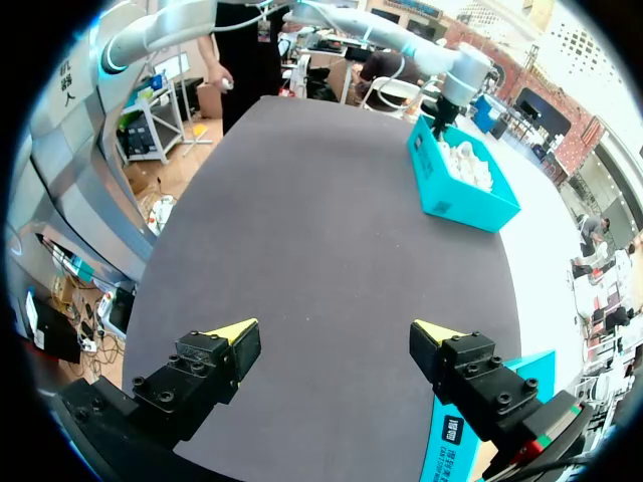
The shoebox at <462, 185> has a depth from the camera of 0.43 m.
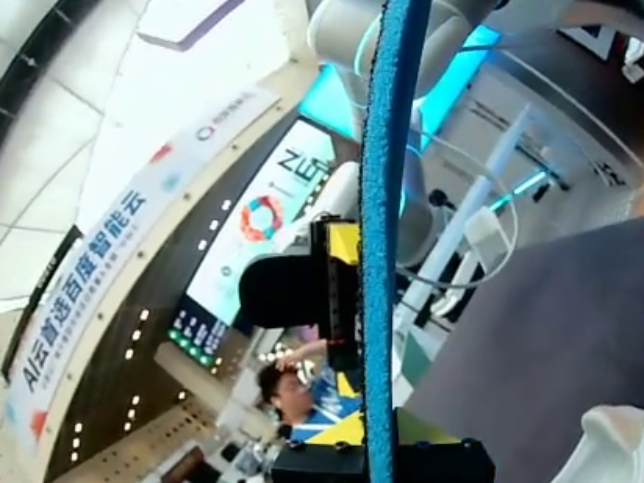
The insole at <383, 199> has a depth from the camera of 0.07 m.
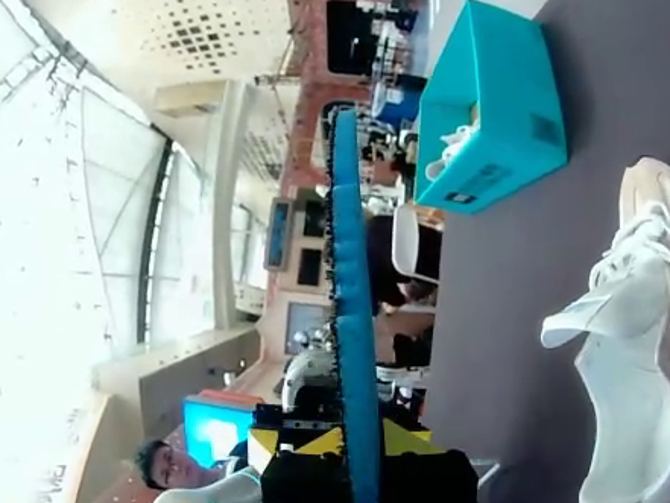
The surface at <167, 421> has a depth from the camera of 5.60 m.
